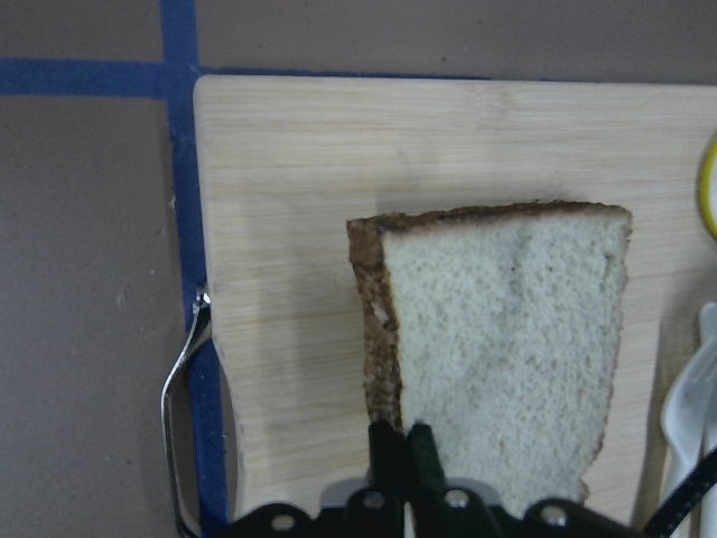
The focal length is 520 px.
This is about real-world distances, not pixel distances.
line length the spot at pixel (165, 87) to the spot at pixel (187, 453) ... 12 cm
distance from camera to the spot at pixel (495, 428) ... 16 cm
the spot at pixel (557, 121) vs the spot at pixel (165, 87) farther ... The spot at pixel (557, 121)
the spot at pixel (187, 453) range from camera ... 18 cm
the spot at pixel (270, 130) observed depth ... 16 cm
the spot at pixel (288, 328) distance from viewpoint ... 17 cm
the spot at pixel (30, 73) depth from viewpoint ... 14 cm
true distance the spot at pixel (288, 328) to the spot at pixel (30, 73) ... 10 cm
